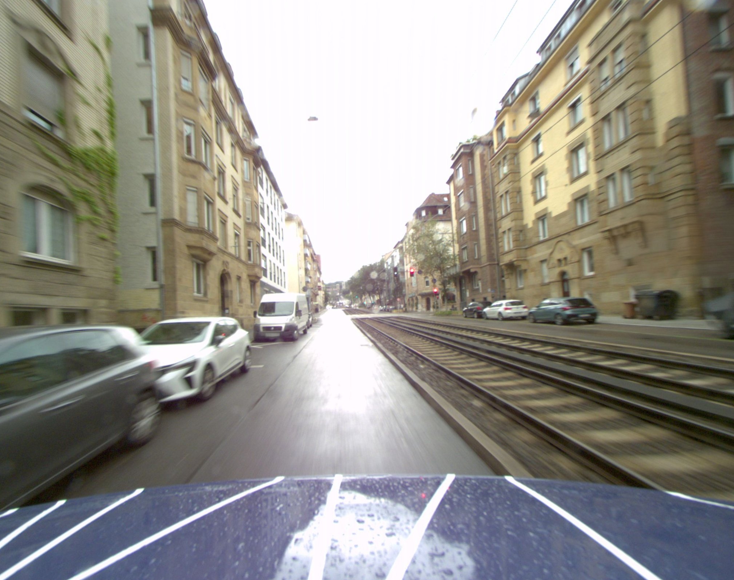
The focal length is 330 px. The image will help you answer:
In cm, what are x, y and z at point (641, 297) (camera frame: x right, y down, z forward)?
(1334, 44, 1754)

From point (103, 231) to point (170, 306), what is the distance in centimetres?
482

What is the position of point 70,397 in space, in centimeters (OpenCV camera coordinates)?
(-264, 95, 267)

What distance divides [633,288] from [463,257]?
19117 millimetres

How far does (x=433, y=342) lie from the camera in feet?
45.1

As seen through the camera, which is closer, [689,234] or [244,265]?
[689,234]

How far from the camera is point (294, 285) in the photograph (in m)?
60.9

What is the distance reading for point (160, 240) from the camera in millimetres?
13664

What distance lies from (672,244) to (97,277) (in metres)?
23.8

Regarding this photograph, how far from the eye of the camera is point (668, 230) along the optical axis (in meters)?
17.5

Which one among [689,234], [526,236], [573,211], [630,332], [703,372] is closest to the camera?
[703,372]

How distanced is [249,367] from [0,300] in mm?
5235

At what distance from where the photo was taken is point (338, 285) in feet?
203

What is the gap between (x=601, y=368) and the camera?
820 centimetres

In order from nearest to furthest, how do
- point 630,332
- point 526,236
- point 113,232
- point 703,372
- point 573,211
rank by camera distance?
point 703,372 → point 113,232 → point 630,332 → point 573,211 → point 526,236

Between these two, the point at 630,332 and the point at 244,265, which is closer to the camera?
the point at 630,332

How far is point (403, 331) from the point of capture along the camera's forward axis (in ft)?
64.1

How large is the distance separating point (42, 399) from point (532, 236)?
31.2 meters

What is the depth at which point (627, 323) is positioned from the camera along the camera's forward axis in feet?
56.7

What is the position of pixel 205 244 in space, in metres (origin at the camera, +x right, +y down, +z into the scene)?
(-7.93, -2.20, 15.68)

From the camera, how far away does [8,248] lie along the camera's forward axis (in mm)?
6438

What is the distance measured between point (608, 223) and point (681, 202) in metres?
3.30

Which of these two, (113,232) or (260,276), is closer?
(113,232)
